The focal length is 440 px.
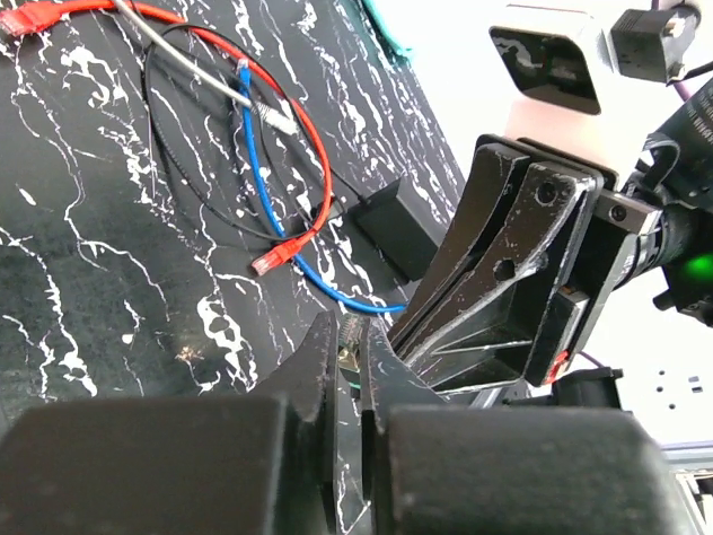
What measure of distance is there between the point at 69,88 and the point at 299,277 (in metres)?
0.208

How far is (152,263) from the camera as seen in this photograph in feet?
0.935

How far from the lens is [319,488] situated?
2.86 inches

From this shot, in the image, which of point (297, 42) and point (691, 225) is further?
point (297, 42)

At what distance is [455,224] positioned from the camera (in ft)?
0.633

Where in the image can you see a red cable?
[317, 143]

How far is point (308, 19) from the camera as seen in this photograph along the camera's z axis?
54.7cm

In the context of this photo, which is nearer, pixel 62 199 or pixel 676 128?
pixel 676 128

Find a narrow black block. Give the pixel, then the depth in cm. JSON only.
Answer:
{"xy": [398, 227], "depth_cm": 45.8}

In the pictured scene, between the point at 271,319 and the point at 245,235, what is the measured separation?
0.233ft

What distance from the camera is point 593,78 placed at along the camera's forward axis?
0.496ft

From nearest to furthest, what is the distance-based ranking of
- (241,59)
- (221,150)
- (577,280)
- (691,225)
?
(577,280)
(691,225)
(221,150)
(241,59)

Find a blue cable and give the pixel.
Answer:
(262, 190)

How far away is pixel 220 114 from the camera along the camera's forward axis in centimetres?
37.7

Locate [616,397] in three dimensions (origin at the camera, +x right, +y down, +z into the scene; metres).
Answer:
(0.280, 0.140, 0.466)

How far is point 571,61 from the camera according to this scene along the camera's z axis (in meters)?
0.152

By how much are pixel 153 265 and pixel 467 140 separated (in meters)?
0.637

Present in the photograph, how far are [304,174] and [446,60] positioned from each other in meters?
0.489

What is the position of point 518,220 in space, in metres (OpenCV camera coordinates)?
(0.063, -0.018, 0.170)

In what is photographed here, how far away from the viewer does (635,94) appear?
0.506ft
